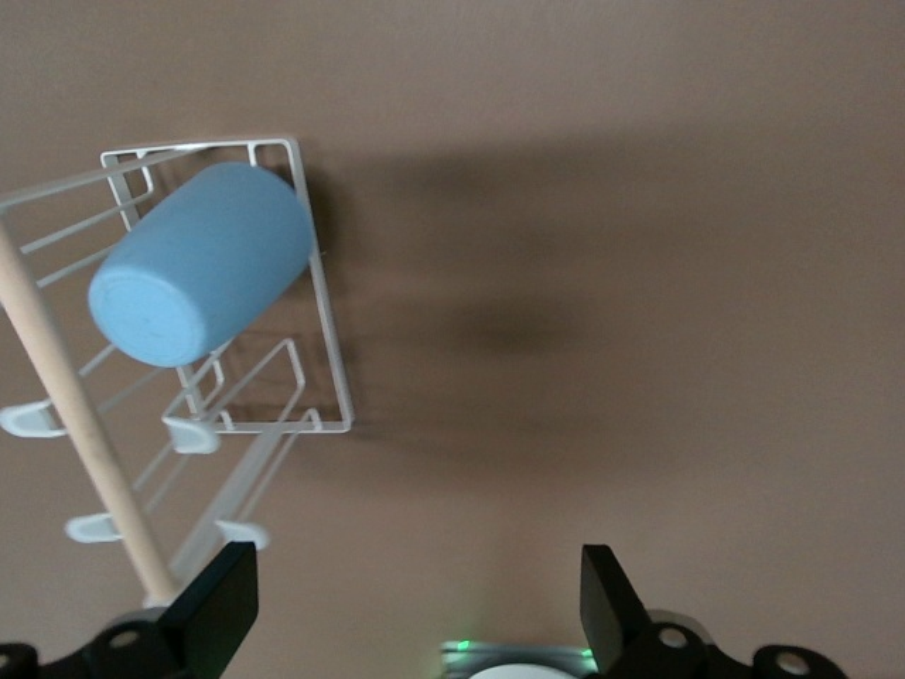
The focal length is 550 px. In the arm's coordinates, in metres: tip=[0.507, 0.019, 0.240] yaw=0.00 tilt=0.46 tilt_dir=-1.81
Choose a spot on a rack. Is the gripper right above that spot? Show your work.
Rack: pixel (123, 519)
Spot straight below the gripper: (482, 257)
Offset right in the picture ~ -0.173 m
Offset up in the picture ~ -0.082 m
Picture right, in the arm's axes = (cos(yaw), sin(yaw)) = (cos(0.00), sin(0.00)) = (1.000, 0.000)
Picture up, in the arm's axes = (-sin(yaw), cos(yaw)) = (0.000, 1.000)
Move = offset right * picture right + offset up * picture up = -0.173 * (1.000, 0.000) + (-0.082) * (0.000, 1.000) = (-0.173, -0.082) m
Goal = tip + move = (0.507, 0.019) + (-0.173, -0.082) = (0.334, -0.063) m
Distance to move = sqrt((-0.173)**2 + (-0.082)**2) = 0.191 m
Lined up (within 0.02 m)? 0.191 >= 0.02, so no
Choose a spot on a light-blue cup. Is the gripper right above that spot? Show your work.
Light-blue cup: pixel (224, 244)
Spot straight below the gripper: (482, 257)
Offset right in the picture ~ -0.120 m
Offset up in the picture ~ 0.045 m
Picture right, in the arm's axes = (cos(yaw), sin(yaw)) = (cos(0.00), sin(0.00)) = (1.000, 0.000)
Picture up, in the arm's axes = (-sin(yaw), cos(yaw)) = (0.000, 1.000)
Move = offset right * picture right + offset up * picture up = -0.120 * (1.000, 0.000) + 0.045 * (0.000, 1.000) = (-0.120, 0.045) m
Goal = tip + move = (0.507, 0.019) + (-0.120, 0.045) = (0.387, 0.064) m
Distance to move = sqrt((-0.120)**2 + 0.045**2) = 0.128 m
Lined up (within 0.02 m)? 0.128 >= 0.02, so no
